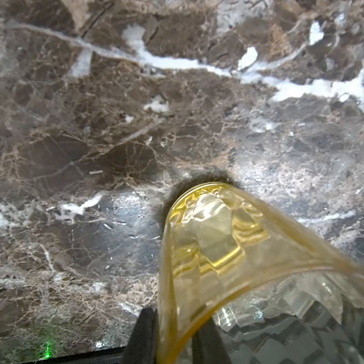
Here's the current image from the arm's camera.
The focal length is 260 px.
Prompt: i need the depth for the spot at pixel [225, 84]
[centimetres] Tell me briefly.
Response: The spot at pixel [225, 84] appears at a camera distance of 14.1cm.

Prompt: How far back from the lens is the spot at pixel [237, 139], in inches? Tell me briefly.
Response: The spot at pixel [237, 139] appears at a camera distance of 6.0in.

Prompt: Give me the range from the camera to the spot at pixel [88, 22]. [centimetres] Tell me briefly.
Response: Seen from the camera, the spot at pixel [88, 22] lies at a depth of 12.0cm.

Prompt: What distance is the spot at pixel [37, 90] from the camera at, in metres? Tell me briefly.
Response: The z-distance from the camera to the spot at pixel [37, 90] is 0.126m.

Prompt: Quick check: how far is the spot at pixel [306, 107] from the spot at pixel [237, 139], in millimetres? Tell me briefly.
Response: The straight-line distance between the spot at pixel [306, 107] and the spot at pixel [237, 139] is 45mm.

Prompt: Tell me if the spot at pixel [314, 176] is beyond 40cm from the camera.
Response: nope

